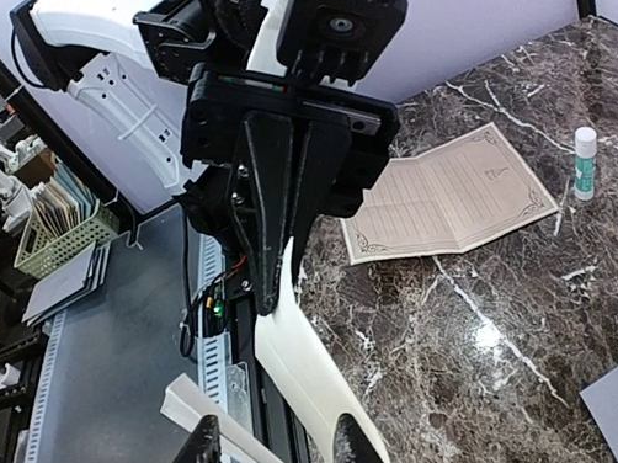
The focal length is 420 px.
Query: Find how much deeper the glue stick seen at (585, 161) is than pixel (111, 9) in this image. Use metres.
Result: 0.093
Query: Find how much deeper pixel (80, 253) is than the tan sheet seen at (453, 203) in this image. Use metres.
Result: 0.272
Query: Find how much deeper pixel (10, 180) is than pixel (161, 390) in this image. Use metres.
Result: 0.568
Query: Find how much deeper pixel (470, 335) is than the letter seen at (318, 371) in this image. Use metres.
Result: 0.240
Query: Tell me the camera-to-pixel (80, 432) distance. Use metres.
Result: 0.509
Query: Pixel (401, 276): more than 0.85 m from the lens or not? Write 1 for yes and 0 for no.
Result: 0
